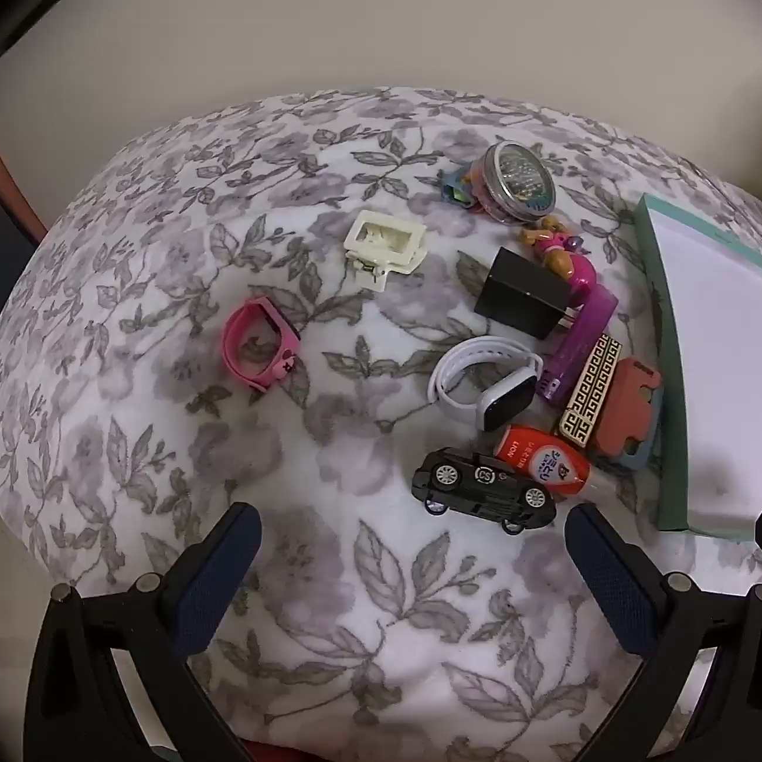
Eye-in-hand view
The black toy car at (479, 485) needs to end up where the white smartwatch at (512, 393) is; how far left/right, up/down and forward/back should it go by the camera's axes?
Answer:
Right: 2.0cm; up: 4.3cm; forward: 1.7cm
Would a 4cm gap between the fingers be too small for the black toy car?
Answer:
No
